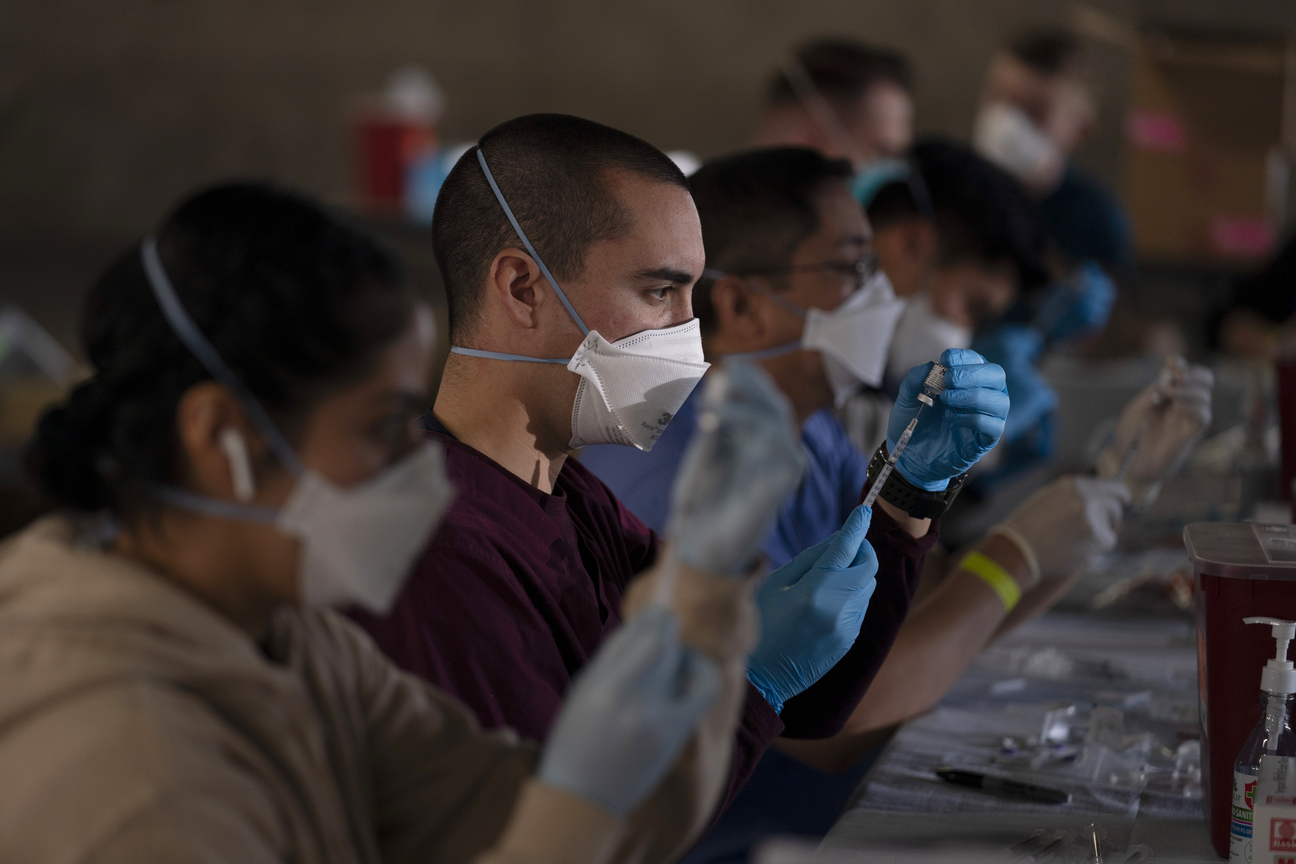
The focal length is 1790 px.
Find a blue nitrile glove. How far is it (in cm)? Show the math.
Position in the image: (734, 470)
Edges: (710, 571), (757, 367)
Apparent span = √((757 − 710)² + (571 − 367)²) = 209 px
Actual span ≈ 13.5 cm
Depth = focal length × actual span / apparent span = 1790 × 13.5 / 209 = 115.6 cm
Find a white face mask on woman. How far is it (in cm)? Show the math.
Position in the image: (318, 507)
Edges: (141, 253), (403, 577)
Apparent span = √((403 − 141)² + (577 − 253)²) = 417 px
Actual span ≈ 27.7 cm
Depth = focal length × actual span / apparent span = 1790 × 27.7 / 417 = 118.9 cm
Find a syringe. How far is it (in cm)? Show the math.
Position in the image: (905, 435)
Edges: (866, 505), (944, 365)
Apparent span = √((944 − 866)² + (505 − 365)²) = 160 px
Actual span ≈ 14.7 cm
Depth = focal length × actual span / apparent span = 1790 × 14.7 / 160 = 164.5 cm
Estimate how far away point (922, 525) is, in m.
1.66
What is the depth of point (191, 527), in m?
1.18
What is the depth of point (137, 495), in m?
1.18
